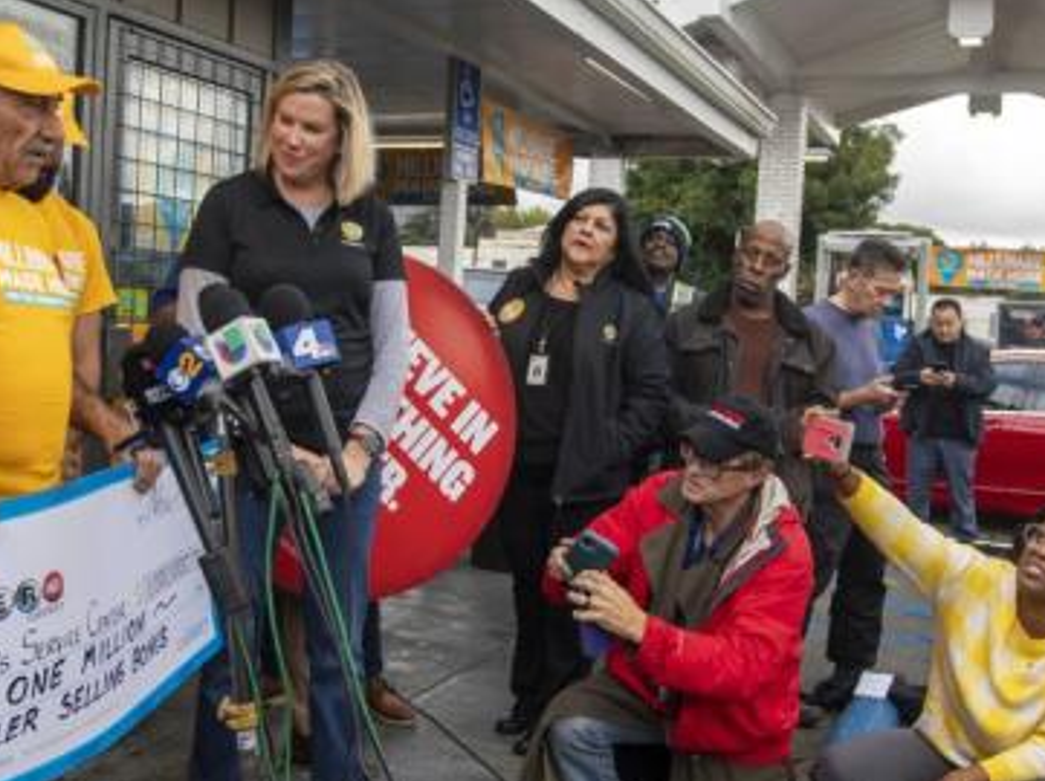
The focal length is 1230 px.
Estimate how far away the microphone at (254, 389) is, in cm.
170.6
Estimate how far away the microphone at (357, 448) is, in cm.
181.6
